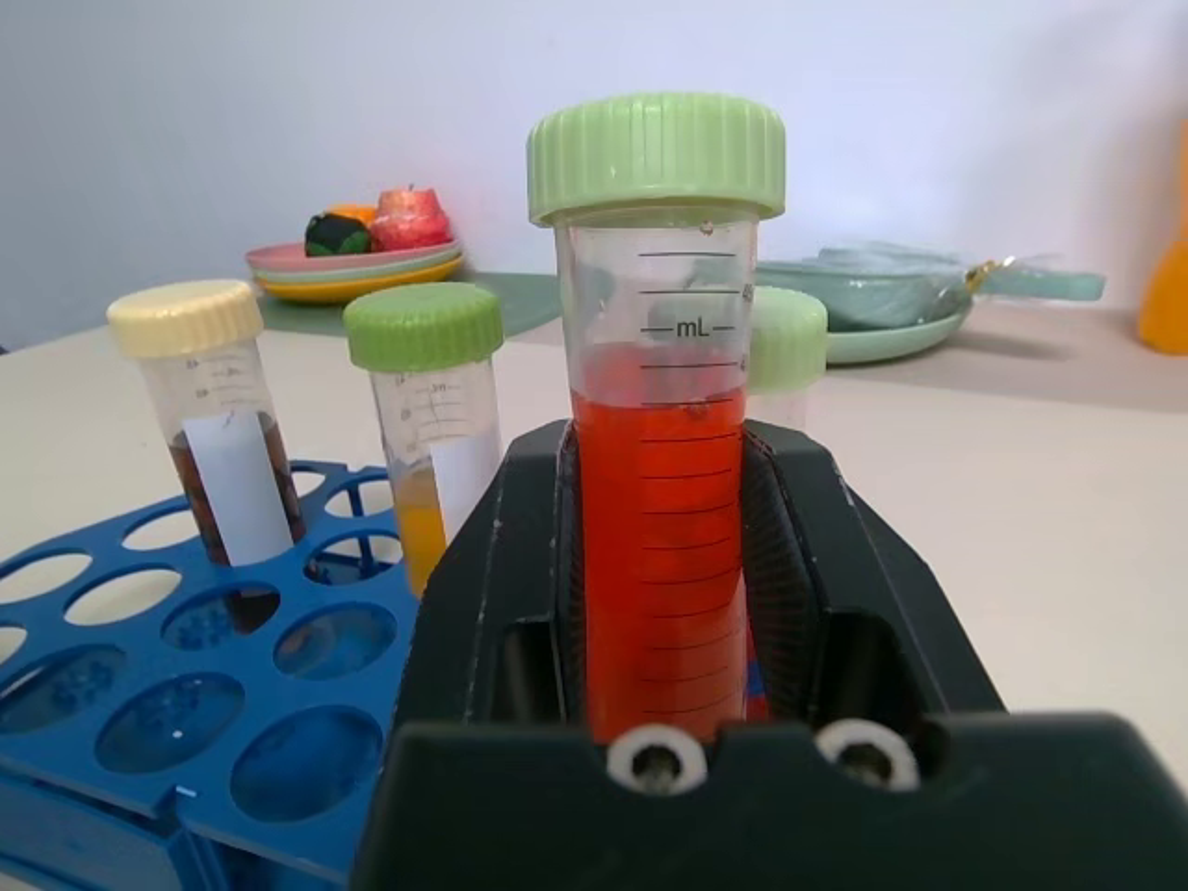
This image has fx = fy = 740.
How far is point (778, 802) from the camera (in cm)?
5.2
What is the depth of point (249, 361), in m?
0.190
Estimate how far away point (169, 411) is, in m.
0.177
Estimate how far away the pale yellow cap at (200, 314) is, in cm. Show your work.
True span ≈ 3.3 cm
Edge pixels: (114, 332), (256, 304)
Span in the image = √((256 − 114)² + (332 − 304)²) = 145 px
Depth = focal length × true span ÷ span in the image = 740 × 3.3 ÷ 145 = 16.8 cm
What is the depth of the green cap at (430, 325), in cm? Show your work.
True span ≈ 3.2 cm
Edge pixels: (348, 336), (500, 317)
Span in the image = √((500 − 348)² + (336 − 317)²) = 153 px
Depth = focal length × true span ÷ span in the image = 740 × 3.2 ÷ 153 = 15.5 cm
